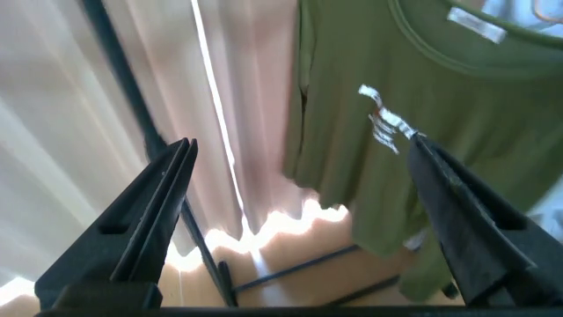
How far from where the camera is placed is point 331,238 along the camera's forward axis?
1118 mm

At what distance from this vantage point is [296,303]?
98.0cm

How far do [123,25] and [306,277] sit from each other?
0.940 meters

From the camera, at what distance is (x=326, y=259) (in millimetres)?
1081

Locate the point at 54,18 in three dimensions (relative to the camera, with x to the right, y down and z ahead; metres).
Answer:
(-0.338, -0.210, 0.429)

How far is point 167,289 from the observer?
1002 millimetres

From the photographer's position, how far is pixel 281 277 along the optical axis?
40.97 inches

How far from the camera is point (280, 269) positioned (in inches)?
41.25

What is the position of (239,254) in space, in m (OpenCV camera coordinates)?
(-0.147, 0.365, 1.074)

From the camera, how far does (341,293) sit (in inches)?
39.51

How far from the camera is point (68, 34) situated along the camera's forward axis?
45.0 cm

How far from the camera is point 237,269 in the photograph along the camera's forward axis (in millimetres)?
1037

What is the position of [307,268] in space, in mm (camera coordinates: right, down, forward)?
(107, 411, 1063)

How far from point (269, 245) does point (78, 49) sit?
0.862 meters
